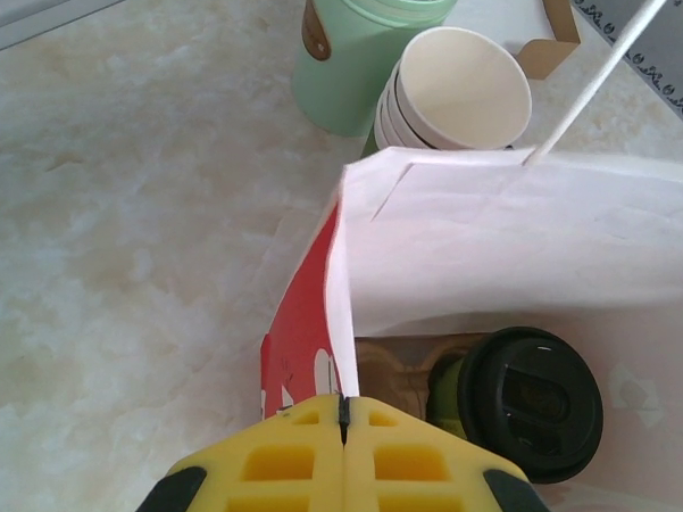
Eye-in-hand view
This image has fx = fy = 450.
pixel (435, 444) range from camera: 7.1 centimeters.
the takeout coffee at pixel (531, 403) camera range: 25.1 centimeters.
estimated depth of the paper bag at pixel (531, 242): 18.8 centimeters.
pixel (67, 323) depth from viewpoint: 32.0 centimeters.
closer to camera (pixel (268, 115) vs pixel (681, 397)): Pixel (681, 397).
